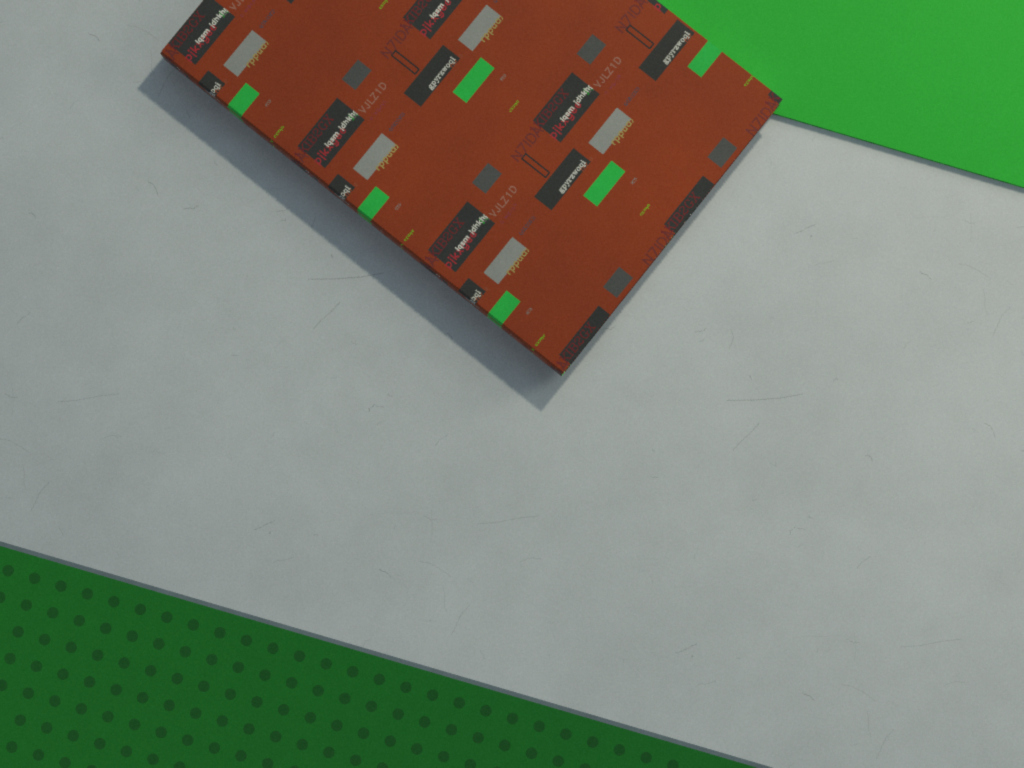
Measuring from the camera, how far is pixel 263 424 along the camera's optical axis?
3.058 feet

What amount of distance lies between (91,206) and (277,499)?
0.15 metres

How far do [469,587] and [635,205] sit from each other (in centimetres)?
17.5

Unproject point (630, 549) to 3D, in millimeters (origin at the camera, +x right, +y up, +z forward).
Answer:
(50, -70, 928)

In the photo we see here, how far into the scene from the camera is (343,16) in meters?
0.93

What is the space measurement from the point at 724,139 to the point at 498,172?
96 millimetres

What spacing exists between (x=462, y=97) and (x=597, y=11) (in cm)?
6.8

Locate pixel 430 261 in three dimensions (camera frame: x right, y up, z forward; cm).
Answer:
(-3.4, 5.1, 92.2)

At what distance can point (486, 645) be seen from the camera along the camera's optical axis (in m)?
0.93

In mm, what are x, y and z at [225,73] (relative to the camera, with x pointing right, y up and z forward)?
(-121, 131, 929)

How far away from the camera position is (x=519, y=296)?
921 mm

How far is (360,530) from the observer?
36.56 inches

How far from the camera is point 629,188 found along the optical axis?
0.93 metres

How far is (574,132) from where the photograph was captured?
0.93m

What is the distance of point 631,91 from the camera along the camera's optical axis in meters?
0.93

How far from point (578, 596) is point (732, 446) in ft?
0.30

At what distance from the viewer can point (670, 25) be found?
0.93m

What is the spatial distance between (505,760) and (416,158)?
70.1 cm
